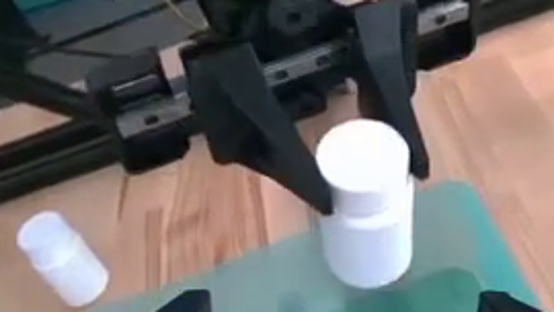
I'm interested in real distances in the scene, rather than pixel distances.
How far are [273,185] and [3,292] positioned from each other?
9.54 inches

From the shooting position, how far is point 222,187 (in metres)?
0.557

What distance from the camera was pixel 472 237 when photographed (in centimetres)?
38.5

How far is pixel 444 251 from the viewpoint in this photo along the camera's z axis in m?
0.404

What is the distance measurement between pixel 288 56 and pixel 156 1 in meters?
2.673

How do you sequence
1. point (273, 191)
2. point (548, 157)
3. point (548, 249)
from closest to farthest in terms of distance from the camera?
point (548, 249), point (548, 157), point (273, 191)

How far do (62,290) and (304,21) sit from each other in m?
0.309

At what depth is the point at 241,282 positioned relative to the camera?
1.290ft

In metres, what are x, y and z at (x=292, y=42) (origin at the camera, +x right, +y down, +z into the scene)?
(0.007, -0.050, 0.299)

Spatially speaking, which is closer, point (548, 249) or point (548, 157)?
point (548, 249)

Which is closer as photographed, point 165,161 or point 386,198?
point 386,198

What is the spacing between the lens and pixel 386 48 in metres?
0.276

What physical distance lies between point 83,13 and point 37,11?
1.071 feet

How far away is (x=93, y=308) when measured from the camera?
0.500 m

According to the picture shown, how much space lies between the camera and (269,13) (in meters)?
0.296

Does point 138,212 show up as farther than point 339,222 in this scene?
Yes

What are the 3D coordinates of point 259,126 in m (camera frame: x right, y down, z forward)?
(-0.007, -0.011, 0.258)

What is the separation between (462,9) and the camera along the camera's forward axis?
313 millimetres

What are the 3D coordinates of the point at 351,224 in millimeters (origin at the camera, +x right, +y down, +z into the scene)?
(29, 27, 256)

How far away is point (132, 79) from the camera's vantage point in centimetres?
29.3

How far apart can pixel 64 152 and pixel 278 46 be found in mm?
404

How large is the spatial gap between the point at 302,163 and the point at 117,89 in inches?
3.77

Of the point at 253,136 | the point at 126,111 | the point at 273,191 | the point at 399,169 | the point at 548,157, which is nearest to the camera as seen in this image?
the point at 399,169
